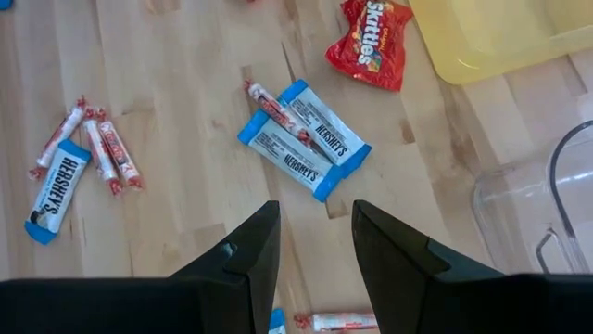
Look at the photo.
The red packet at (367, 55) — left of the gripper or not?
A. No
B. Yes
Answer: A. No
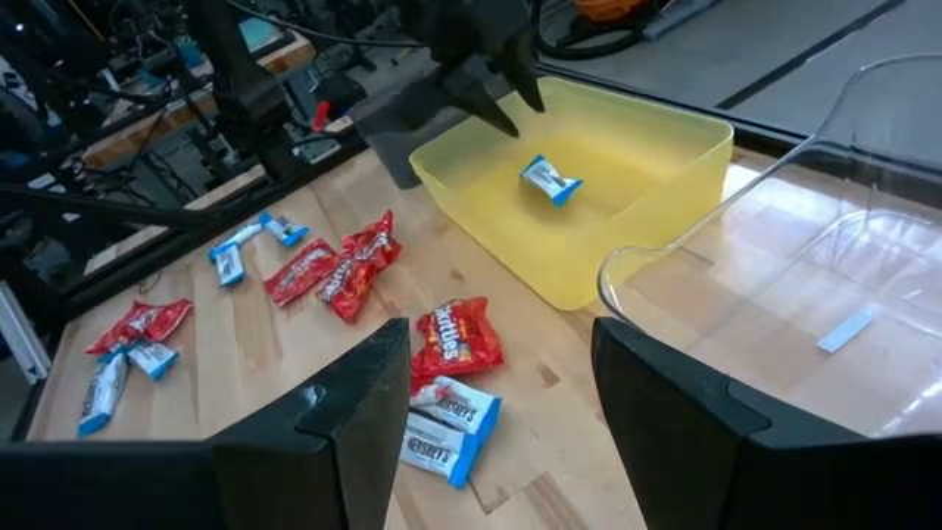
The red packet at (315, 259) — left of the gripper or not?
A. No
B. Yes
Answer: B. Yes
